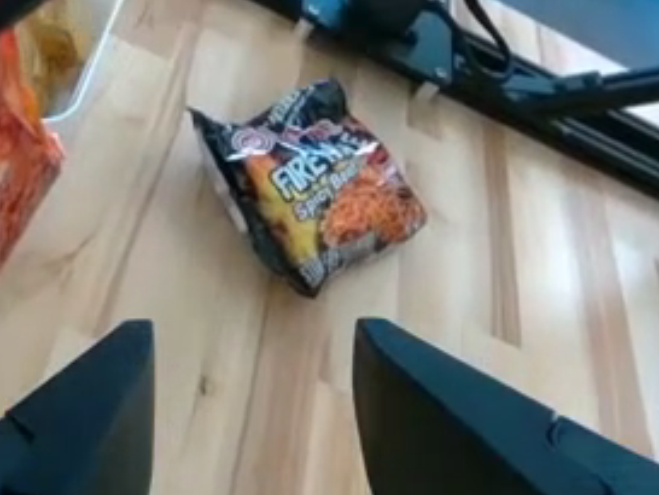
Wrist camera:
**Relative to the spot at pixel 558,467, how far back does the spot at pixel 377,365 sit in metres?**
Around 0.027 metres.

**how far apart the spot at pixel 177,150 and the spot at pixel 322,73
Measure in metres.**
Around 0.167 metres.

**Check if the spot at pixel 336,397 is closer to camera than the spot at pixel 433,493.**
No.

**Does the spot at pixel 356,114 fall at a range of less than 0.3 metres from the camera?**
No.

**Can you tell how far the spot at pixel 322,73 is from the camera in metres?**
Around 0.589 metres.

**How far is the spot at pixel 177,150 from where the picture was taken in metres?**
Around 0.464 metres.

